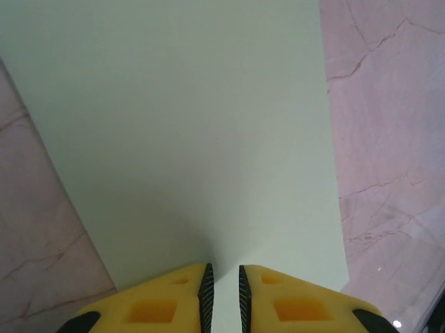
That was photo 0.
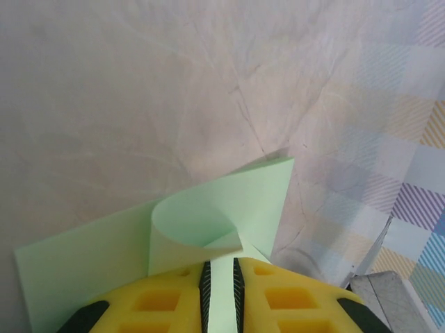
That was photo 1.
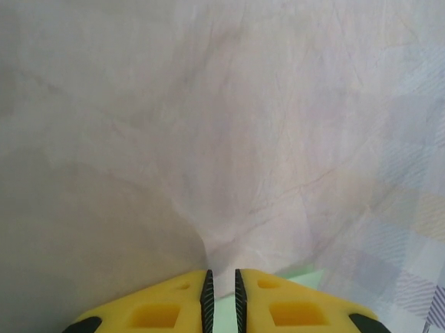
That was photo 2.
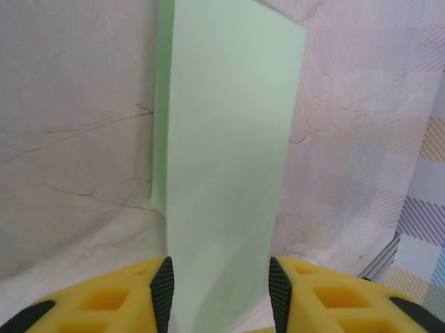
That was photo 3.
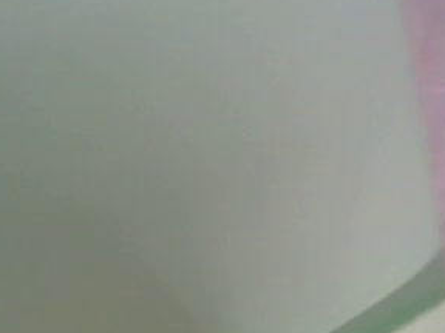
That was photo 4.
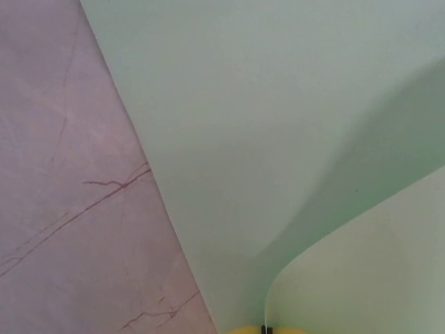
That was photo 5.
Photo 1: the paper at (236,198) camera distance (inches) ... 4
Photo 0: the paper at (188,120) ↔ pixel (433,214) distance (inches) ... 9
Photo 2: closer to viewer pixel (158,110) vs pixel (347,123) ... pixel (158,110)
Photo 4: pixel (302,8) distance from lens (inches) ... 5
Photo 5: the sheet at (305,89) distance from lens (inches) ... 4
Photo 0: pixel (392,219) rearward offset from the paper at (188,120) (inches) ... 4
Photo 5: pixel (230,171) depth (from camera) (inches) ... 4
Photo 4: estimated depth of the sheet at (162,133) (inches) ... 4
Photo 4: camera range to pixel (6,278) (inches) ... 4
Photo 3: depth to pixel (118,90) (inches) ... 4
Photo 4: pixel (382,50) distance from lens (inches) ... 5
